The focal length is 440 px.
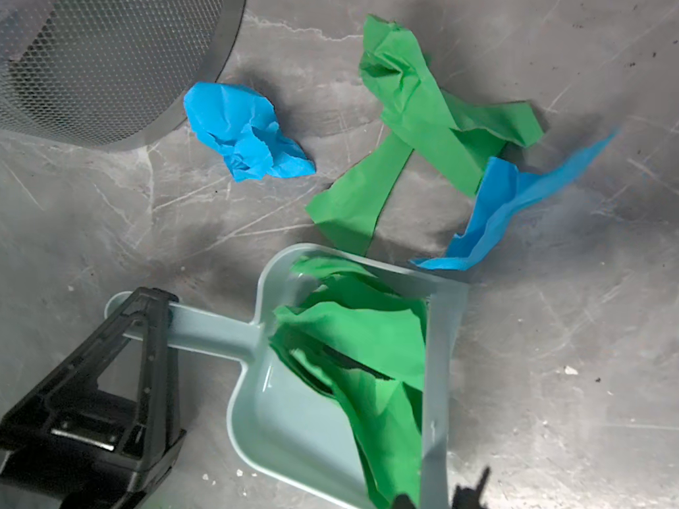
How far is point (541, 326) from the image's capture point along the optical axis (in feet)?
0.693

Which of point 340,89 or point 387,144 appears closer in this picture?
point 387,144

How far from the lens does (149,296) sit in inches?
10.01

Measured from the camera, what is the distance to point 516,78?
8.85 inches

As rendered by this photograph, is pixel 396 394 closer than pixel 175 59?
Yes

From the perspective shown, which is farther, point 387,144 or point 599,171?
point 387,144

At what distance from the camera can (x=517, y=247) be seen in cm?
22.0

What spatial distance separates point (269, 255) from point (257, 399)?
83 mm

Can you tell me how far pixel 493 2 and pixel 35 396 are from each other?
0.960 ft

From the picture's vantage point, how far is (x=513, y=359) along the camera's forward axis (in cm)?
21.7

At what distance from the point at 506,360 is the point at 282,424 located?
0.139m

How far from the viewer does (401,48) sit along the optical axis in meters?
0.219

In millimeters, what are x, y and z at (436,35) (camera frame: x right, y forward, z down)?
(57, 249, -117)

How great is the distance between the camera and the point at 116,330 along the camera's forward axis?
249 millimetres

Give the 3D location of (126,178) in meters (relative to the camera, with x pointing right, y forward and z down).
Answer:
(-0.148, 0.357, -0.051)

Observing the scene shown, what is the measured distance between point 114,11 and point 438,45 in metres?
0.176

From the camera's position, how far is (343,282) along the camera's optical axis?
243 millimetres

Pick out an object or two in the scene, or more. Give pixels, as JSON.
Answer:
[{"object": "pale flat scraper", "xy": [439, 374]}]
